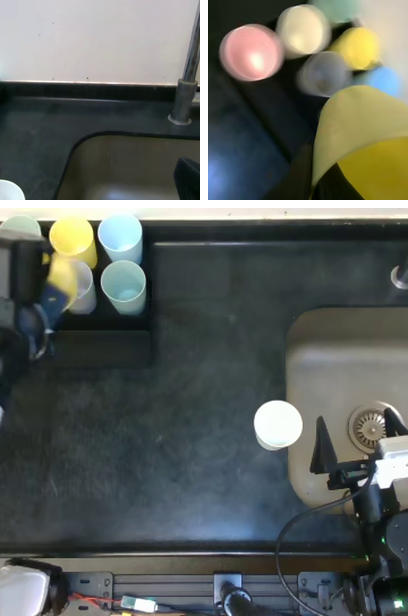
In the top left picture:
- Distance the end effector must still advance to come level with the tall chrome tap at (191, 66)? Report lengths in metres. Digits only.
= 0.297
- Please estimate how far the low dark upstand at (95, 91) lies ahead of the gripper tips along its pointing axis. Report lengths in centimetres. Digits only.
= 38.8
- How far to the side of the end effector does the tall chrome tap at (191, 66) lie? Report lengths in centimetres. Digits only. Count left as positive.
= -20.6
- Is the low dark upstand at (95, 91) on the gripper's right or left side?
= right
